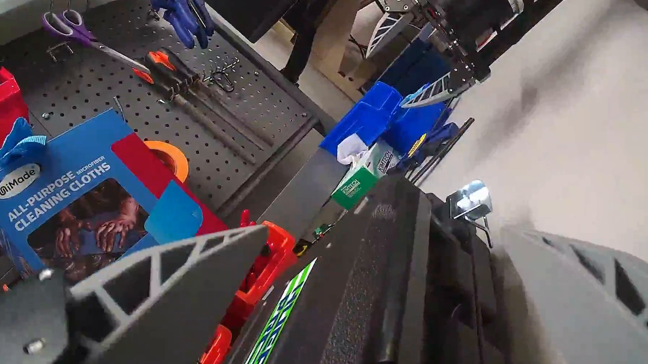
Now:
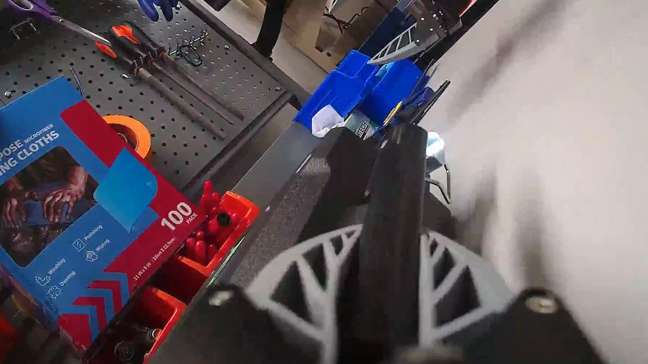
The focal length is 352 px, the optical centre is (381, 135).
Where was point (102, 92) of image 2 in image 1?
[140, 117]
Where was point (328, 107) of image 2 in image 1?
[354, 136]
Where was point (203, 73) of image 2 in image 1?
[234, 99]
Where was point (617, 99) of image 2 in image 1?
[637, 167]
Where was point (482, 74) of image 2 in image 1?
[508, 117]
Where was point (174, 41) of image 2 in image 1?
[208, 68]
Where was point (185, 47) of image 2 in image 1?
[218, 73]
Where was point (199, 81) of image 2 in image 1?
[231, 107]
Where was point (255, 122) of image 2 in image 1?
[282, 148]
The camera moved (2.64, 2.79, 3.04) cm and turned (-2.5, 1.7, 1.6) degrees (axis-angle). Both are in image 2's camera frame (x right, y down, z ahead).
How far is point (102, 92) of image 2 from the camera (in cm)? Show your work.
Match in image 1: (140, 117)
Lens distortion: too large to triangulate
Estimated depth ~ 55.9 cm
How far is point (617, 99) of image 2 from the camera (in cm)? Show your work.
Match in image 1: (637, 167)
Lens distortion: too large to triangulate
Estimated depth ~ 19.8 cm
